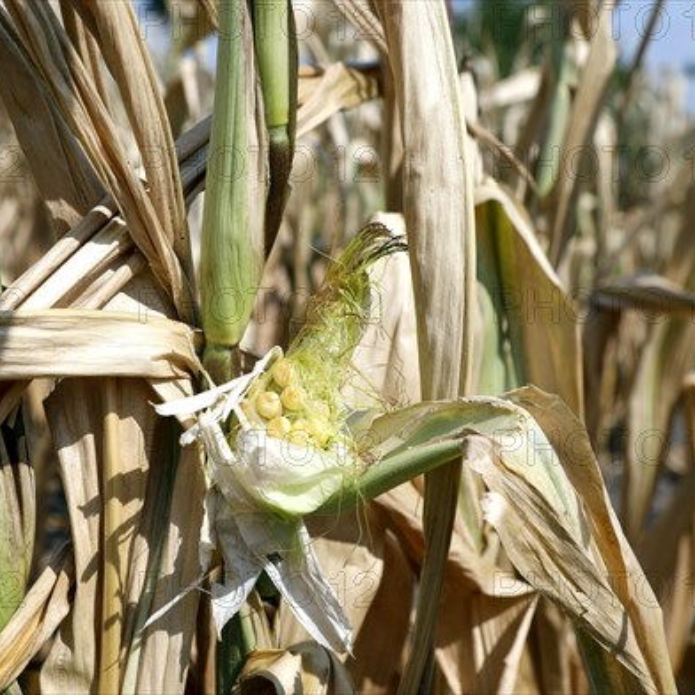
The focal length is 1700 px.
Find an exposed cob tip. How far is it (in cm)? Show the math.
Position in the image: (321, 351)
Edge pixels: (284, 438), (378, 224)
Size in the image = sqrt((378 - 284)**2 + (438 - 224)**2) = 234 px
Physical size ~ 8.5 cm
Distance from the camera = focal length * physical size / size in the image = 1700 * 8.5 / 234 = 61.8 cm
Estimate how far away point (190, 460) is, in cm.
62.9
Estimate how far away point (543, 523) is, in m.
0.596
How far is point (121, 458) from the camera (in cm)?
62.3
